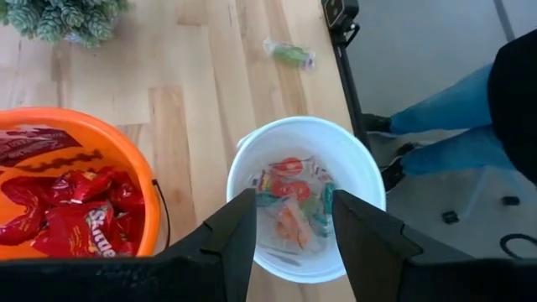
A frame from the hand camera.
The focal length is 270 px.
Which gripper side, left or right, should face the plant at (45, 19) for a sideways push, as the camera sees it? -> left
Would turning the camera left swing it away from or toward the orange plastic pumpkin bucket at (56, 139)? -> toward
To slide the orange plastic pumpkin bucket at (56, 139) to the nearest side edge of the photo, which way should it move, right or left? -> left
